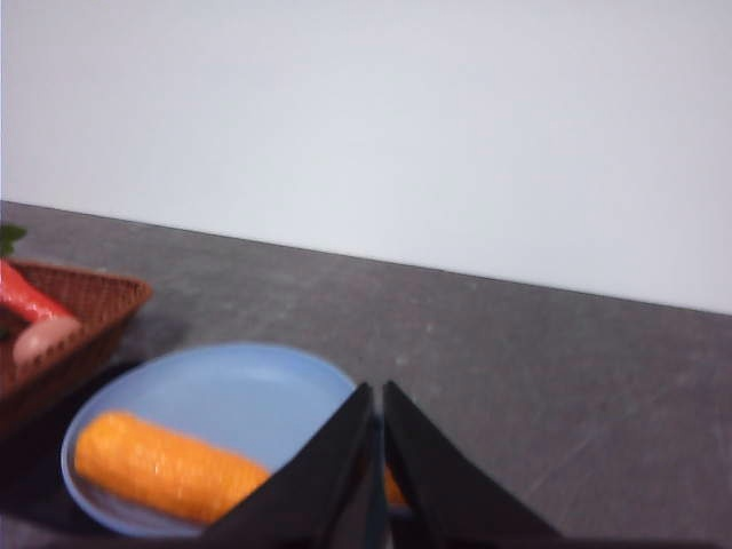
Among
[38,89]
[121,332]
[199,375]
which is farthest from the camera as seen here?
[38,89]

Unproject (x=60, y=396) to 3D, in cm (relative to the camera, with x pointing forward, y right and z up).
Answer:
(41.4, -25.1, -9.9)

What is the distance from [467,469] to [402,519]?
0.02 metres

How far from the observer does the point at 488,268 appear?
76.0 centimetres

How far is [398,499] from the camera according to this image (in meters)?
0.09

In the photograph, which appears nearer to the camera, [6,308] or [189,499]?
[189,499]

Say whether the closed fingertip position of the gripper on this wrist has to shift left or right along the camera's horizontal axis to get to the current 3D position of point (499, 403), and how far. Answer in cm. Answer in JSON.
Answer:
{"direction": "right", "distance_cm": 11.1}

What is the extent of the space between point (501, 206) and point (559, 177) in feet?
0.28

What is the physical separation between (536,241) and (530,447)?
38.4cm

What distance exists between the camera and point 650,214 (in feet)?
2.25

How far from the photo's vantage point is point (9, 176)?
2.977ft

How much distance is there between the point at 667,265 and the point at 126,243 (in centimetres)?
76.9

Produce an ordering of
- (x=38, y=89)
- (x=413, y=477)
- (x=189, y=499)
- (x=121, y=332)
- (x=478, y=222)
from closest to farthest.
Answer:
1. (x=413, y=477)
2. (x=189, y=499)
3. (x=121, y=332)
4. (x=478, y=222)
5. (x=38, y=89)

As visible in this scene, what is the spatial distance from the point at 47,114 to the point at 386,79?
1.874 ft

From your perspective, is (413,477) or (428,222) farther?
(428,222)

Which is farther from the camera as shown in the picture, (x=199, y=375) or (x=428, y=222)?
(x=428, y=222)

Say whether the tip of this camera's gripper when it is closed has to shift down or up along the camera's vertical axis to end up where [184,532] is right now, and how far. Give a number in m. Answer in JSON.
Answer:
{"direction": "down", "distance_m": 0.120}

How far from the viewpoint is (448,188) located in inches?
28.99

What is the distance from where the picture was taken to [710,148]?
0.64m

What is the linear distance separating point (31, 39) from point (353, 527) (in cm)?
98.6

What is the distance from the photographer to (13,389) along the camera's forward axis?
0.33 m

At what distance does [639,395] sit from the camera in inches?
19.50

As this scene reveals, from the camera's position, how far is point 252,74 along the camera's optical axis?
2.450 ft

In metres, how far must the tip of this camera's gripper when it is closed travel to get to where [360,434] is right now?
0.03

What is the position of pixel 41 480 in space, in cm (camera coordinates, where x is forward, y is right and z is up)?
(33.2, -21.4, -13.4)

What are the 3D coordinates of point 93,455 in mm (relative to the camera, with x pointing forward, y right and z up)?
(304, -166, -108)

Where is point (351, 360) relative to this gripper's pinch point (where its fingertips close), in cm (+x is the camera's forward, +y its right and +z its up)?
(38.7, -2.4, -5.8)
